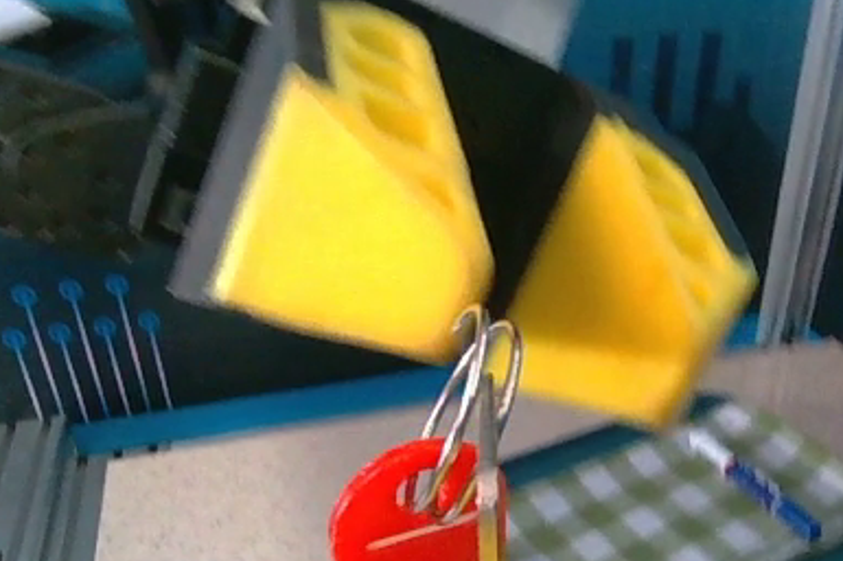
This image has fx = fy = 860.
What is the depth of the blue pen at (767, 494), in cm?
68.2
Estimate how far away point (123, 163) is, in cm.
24.0
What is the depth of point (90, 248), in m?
0.26
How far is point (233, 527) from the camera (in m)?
0.65
